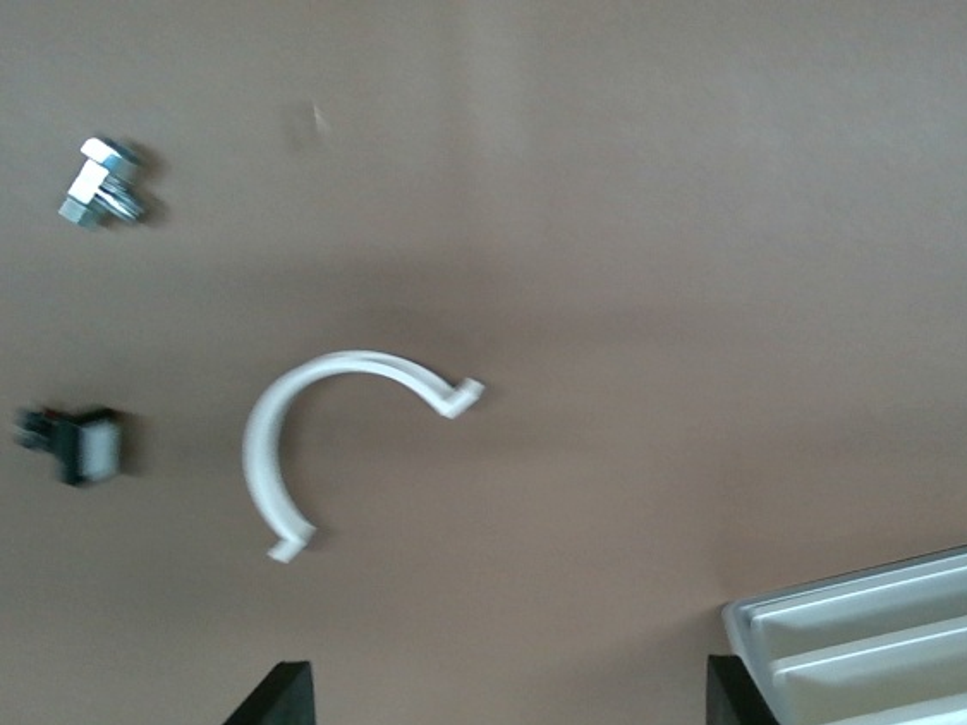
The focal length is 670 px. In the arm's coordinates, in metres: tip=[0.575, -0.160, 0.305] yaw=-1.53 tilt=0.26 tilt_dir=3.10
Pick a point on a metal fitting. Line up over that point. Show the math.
Metal fitting: at (100, 193)
Spot straight below the gripper: (547, 358)
Offset right in the picture ≈ -0.276 m
Offset up in the picture ≈ 0.114 m
Picture right, in the arm's axes = (cos(yaw), sin(yaw)) = (cos(-1.53), sin(-1.53)) = (0.041, -0.999)
Picture up, in the arm's axes = (-sin(yaw), cos(yaw)) = (0.999, 0.041)
Move = offset right * picture right + offset up * picture up = -0.276 * (0.041, -0.999) + 0.114 * (0.999, 0.041) = (0.103, 0.280) m
Target = tip + move = (0.575, -0.160) + (0.103, 0.280) = (0.678, 0.120) m
Length of the move = sqrt(0.103^2 + 0.280^2) = 0.298 m
Lined up already (within 0.02 m)? 0.298 >= 0.02, so no
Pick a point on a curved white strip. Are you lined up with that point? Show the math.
Curved white strip: at (449, 399)
Spot straight below the gripper: (547, 358)
Offset right in the picture ≈ -0.067 m
Offset up in the picture ≈ -0.024 m
Picture right, in the arm's axes = (cos(yaw), sin(yaw)) = (cos(-1.53), sin(-1.53)) = (0.041, -0.999)
Picture up, in the arm's axes = (-sin(yaw), cos(yaw)) = (0.999, 0.041)
Move = offset right * picture right + offset up * picture up = -0.067 * (0.041, -0.999) + (-0.024) * (0.999, 0.041) = (-0.027, 0.066) m
Target = tip + move = (0.575, -0.160) + (-0.027, 0.066) = (0.548, -0.094) m
Length of the move = sqrt((-0.027)^2 + 0.066^2) = 0.071 m
Lined up (within 0.02 m)? 0.071 >= 0.02, so no
